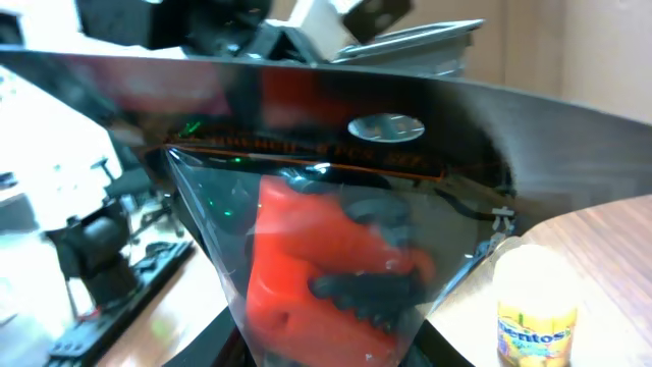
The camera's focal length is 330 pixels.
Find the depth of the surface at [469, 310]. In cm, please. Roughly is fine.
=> About 36 centimetres.
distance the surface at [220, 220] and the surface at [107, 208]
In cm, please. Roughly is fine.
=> Best guess: 46 centimetres.
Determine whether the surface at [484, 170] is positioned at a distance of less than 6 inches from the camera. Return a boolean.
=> True
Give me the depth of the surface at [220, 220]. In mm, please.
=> Looks like 67 millimetres.
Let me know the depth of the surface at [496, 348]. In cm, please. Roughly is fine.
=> 31 centimetres, roughly.
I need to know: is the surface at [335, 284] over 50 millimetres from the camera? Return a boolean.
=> True
